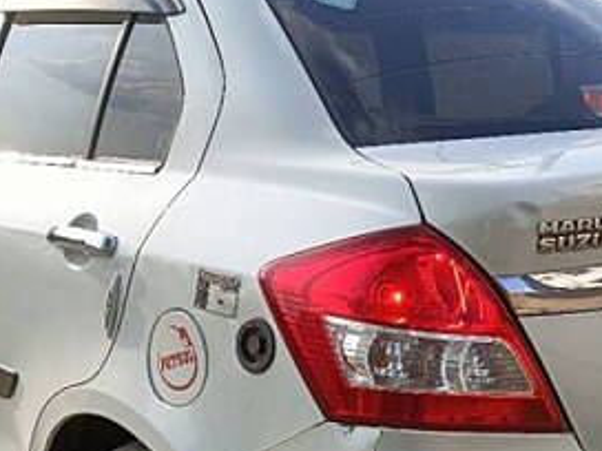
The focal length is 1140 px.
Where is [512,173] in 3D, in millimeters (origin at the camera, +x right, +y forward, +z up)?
(363, 1970, 88)

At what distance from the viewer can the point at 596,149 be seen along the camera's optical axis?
7.28 ft

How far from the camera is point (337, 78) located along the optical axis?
2352mm

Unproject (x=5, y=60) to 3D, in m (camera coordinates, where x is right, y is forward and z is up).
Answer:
(-0.79, 3.16, 0.44)

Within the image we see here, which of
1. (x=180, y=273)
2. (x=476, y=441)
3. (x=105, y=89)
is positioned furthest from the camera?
(x=105, y=89)

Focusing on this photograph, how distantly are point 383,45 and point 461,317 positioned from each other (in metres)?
0.88

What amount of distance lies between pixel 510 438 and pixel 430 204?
16.0 inches

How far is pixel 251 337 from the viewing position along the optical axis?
200cm

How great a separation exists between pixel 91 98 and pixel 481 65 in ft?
3.02

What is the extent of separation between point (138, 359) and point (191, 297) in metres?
0.23

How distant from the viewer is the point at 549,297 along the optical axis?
1.88 m

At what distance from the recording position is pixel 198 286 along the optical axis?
2144 millimetres

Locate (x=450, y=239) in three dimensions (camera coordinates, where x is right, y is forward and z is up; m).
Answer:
(0.24, 1.85, -0.02)

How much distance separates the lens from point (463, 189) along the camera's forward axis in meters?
1.88

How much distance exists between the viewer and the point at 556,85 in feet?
8.79

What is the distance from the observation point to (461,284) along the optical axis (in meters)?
1.85

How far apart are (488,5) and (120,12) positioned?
0.89 m

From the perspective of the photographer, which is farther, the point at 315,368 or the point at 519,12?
the point at 519,12

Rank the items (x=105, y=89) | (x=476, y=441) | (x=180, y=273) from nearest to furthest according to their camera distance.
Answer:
(x=476, y=441) → (x=180, y=273) → (x=105, y=89)

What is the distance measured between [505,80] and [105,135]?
0.92 m

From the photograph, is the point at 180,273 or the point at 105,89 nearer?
the point at 180,273

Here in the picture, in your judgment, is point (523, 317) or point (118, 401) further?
point (118, 401)

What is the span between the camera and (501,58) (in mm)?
2689
